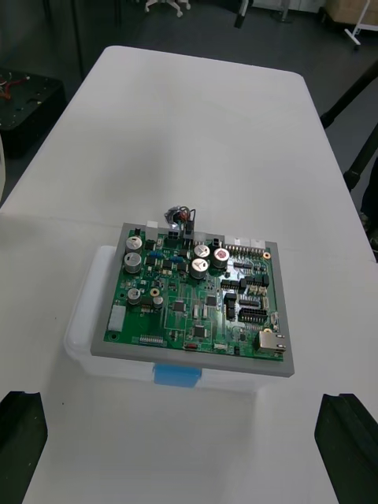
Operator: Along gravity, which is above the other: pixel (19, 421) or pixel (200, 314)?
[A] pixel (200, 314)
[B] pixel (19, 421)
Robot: B
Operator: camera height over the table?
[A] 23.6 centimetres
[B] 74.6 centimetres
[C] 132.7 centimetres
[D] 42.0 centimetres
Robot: D
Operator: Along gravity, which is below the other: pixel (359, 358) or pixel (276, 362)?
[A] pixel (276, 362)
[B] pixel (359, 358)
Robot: B
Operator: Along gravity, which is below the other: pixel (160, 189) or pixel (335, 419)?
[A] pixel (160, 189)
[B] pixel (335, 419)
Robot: A
